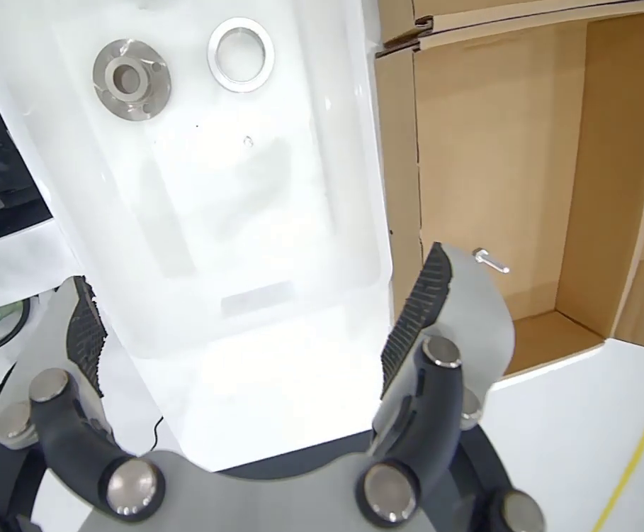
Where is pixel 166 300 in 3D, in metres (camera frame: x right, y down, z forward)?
(-0.155, 0.035, 0.317)

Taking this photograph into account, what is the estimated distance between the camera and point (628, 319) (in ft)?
1.367

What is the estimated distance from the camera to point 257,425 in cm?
41.8

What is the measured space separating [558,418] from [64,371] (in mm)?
2337

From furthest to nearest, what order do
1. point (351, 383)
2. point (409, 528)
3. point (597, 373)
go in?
1. point (597, 373)
2. point (351, 383)
3. point (409, 528)

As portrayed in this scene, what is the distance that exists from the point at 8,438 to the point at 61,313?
3.4cm

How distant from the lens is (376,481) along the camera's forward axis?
5.9cm

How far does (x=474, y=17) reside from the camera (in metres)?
0.220

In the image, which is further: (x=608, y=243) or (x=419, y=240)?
(x=608, y=243)

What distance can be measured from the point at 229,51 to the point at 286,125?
69 mm

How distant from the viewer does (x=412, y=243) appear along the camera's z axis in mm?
296

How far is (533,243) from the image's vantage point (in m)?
0.396

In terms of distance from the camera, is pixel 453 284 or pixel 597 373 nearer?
pixel 453 284

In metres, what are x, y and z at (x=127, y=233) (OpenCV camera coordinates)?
(-0.175, -0.028, 0.281)

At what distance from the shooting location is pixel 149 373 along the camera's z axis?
348 mm

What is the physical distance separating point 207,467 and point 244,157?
39.5cm

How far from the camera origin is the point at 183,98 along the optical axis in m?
0.249

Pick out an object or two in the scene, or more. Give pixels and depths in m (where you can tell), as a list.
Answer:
- small bolt (492,261)
- hub (133,80): 0.221 m
